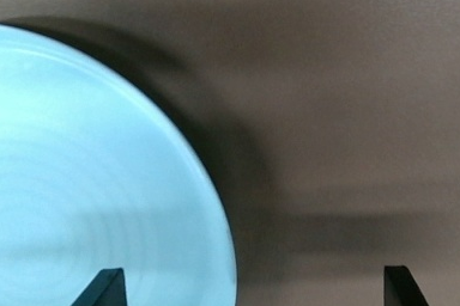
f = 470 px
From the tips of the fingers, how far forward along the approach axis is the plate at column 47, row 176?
around 2.6 cm
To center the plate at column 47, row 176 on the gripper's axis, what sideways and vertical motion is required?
left: 8.5 cm / up: 3.0 cm
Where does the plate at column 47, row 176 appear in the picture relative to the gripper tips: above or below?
above
